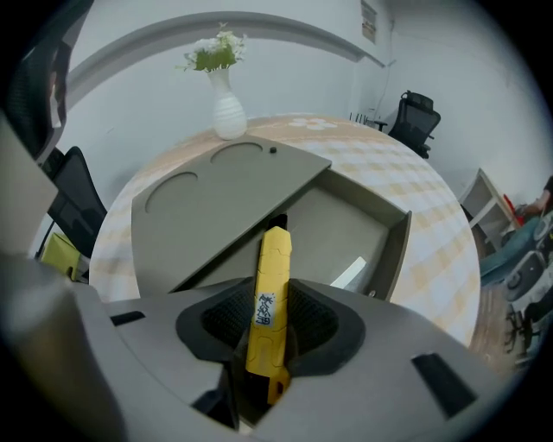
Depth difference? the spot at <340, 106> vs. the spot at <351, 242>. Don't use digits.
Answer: One hundred seventeen centimetres
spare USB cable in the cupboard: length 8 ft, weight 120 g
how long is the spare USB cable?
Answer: 8 ft
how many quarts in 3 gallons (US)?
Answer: 12 quarts
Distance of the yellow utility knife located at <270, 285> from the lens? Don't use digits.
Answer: Ten centimetres
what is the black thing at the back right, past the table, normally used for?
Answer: It's an office chair, used for sitting on.
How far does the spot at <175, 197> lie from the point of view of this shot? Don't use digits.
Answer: Thirteen centimetres
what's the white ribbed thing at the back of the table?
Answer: a vase with flowers
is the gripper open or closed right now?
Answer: It's closed around the yellow tool.
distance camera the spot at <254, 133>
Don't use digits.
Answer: Thirty-seven centimetres
